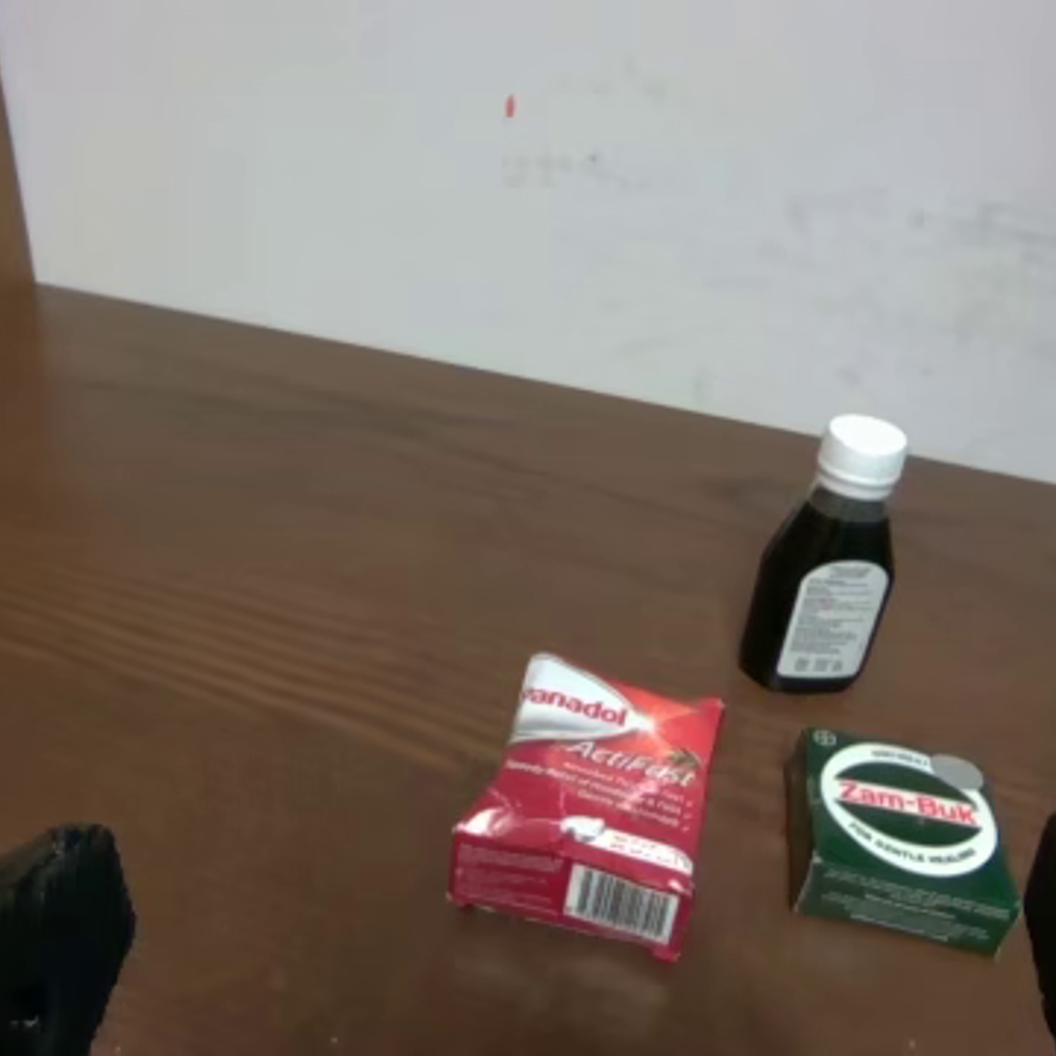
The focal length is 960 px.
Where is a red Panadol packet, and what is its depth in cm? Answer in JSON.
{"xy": [579, 831], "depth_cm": 26.7}
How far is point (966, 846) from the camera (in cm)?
29.1
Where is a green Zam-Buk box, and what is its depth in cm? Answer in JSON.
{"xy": [896, 852], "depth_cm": 28.6}
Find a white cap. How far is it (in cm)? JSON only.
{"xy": [863, 444], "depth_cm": 33.5}
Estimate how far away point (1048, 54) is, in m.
0.477
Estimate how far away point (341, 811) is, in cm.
31.3
